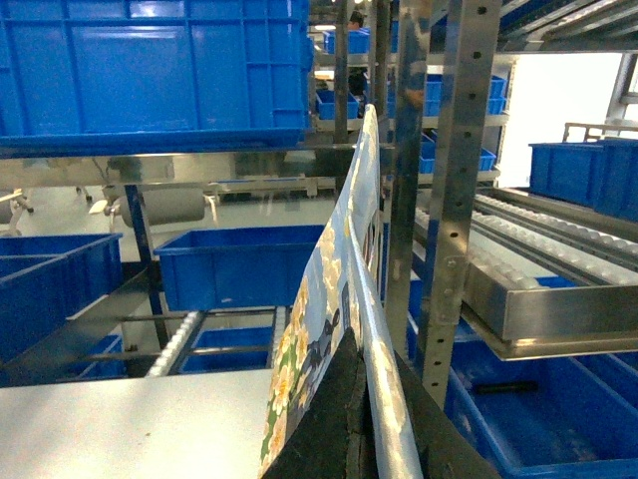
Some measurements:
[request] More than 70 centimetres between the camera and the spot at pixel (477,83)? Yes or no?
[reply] no
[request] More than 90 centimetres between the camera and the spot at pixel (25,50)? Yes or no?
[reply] no
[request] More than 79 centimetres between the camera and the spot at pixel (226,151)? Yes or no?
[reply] no
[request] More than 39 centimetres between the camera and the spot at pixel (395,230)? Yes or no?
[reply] yes
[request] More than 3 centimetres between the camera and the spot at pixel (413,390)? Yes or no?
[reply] yes
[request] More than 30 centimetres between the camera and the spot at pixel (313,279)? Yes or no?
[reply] no
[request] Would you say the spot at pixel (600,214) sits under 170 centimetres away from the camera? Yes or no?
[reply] yes
